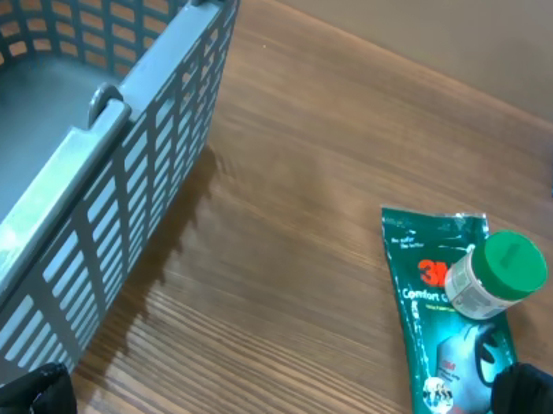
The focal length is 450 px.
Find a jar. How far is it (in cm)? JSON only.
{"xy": [500, 272], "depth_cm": 41.5}
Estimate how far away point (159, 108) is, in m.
0.249
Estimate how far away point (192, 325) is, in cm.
42.0
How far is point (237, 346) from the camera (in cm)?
42.0
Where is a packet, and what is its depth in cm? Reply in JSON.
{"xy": [460, 347], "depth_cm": 45.1}
